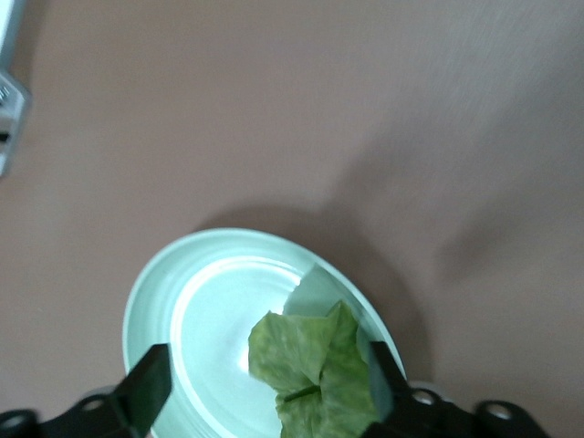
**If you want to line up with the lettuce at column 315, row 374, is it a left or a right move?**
Right.

